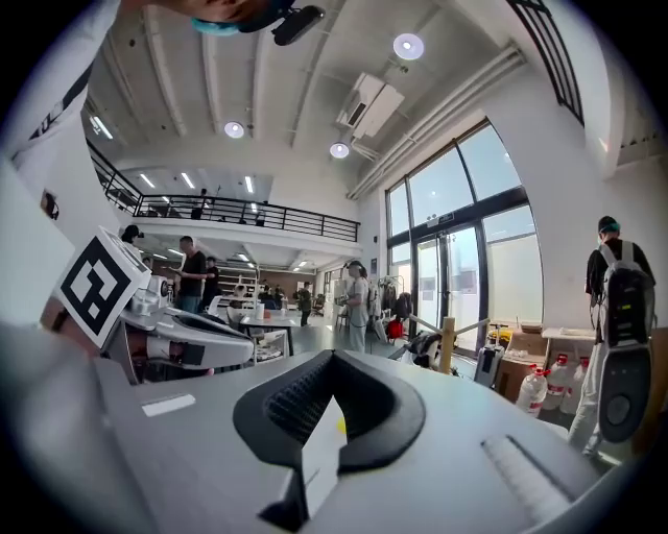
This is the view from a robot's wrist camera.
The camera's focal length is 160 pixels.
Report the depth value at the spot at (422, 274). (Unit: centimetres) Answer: 335.4 cm
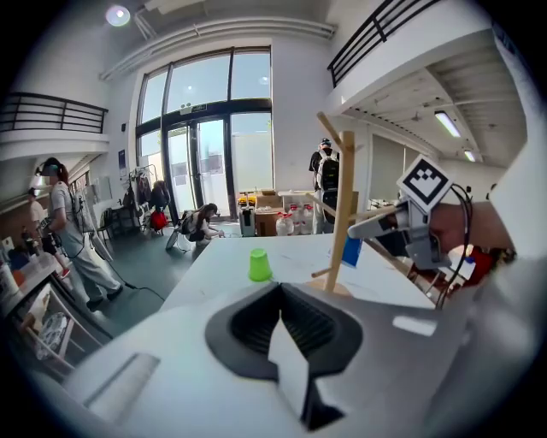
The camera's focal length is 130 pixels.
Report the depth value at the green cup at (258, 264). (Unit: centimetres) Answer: 33.3 cm
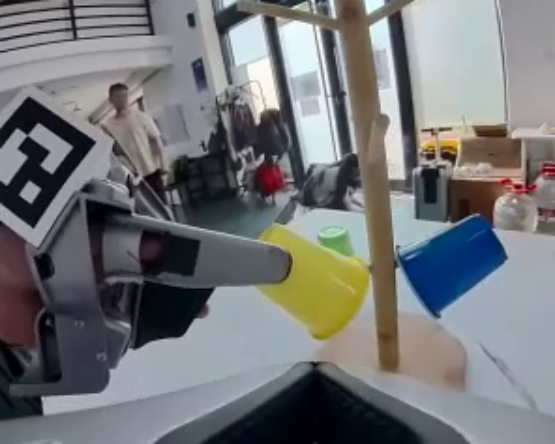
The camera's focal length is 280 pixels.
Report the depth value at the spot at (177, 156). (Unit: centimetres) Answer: 466.4 cm
